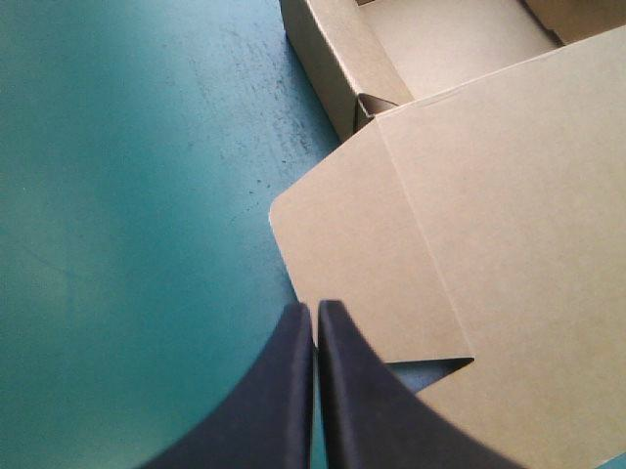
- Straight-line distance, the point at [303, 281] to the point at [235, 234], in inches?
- 2.9 inches
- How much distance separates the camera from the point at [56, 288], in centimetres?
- 40.6 centimetres
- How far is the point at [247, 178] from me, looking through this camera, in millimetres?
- 440 millimetres
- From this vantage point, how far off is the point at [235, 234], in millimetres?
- 417 millimetres
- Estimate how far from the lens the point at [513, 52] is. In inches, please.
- 19.0 inches
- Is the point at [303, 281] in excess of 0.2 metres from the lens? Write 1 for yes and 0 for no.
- 1
